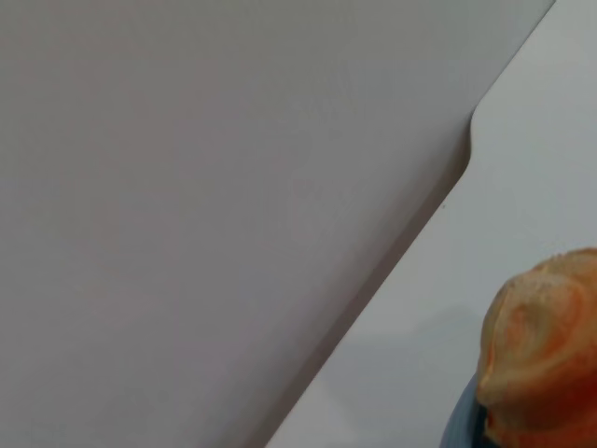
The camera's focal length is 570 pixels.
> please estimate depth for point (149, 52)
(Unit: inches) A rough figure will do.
Approximately 8 in
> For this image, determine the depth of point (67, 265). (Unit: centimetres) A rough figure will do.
Approximately 22 cm
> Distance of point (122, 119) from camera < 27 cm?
Yes
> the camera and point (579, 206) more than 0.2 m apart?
Yes
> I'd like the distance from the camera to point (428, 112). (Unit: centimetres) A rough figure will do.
Approximately 37 cm
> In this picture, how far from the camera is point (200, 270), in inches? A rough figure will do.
Approximately 11 in
